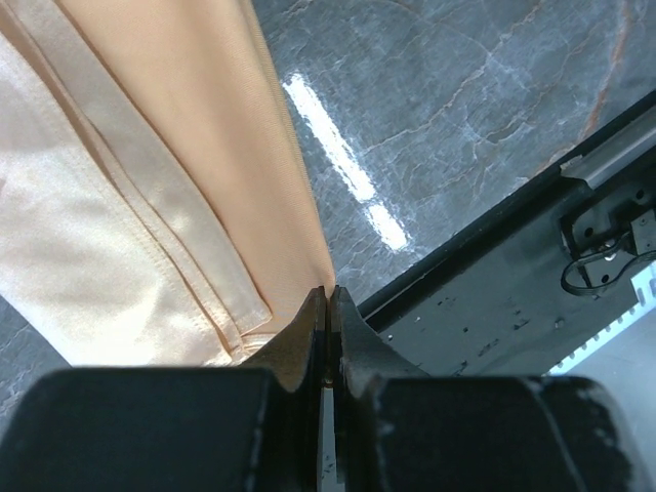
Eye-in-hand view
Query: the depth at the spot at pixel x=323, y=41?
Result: ~18.0 centimeters.
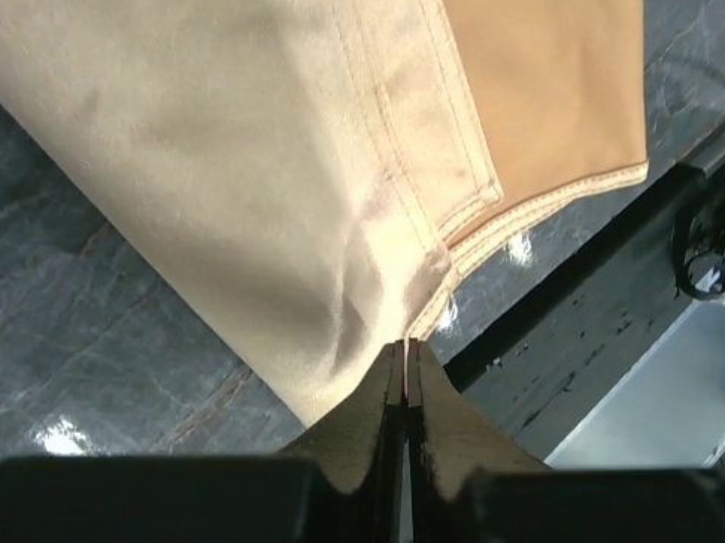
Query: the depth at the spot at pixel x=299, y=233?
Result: ~14.5 centimeters.
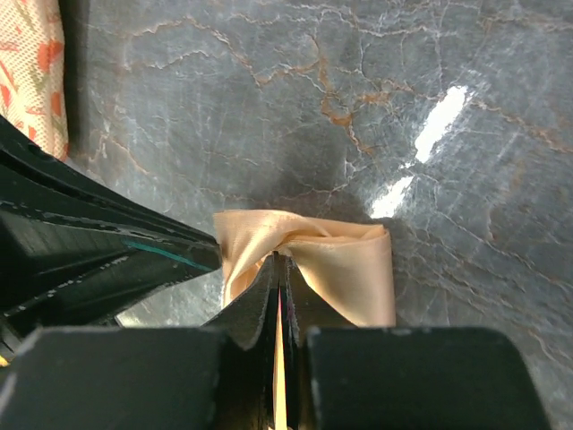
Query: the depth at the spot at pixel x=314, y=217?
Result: ~16.2 centimeters.
